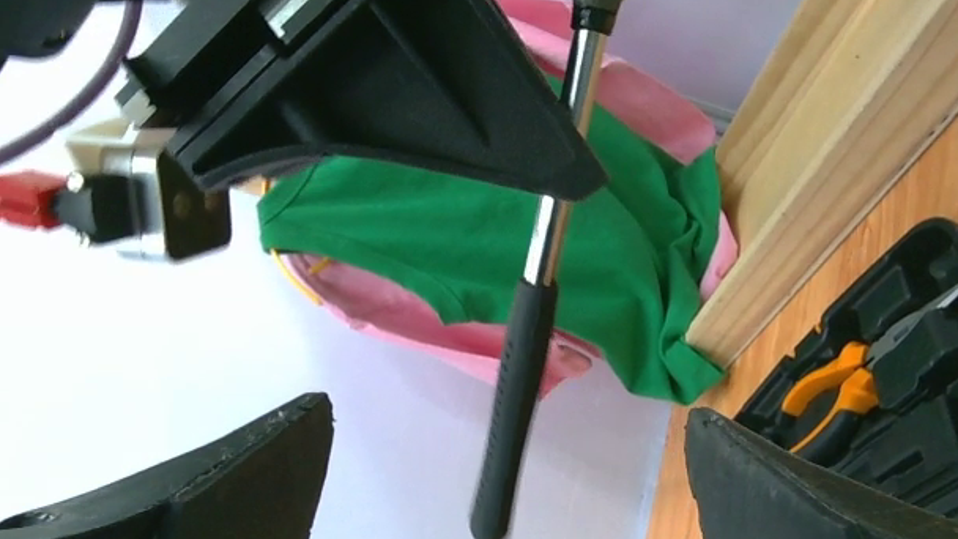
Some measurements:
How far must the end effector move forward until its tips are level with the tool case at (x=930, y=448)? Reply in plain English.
6.1 centimeters ahead.

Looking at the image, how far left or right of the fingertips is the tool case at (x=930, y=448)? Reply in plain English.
Roughly 19.1 centimeters to the right.

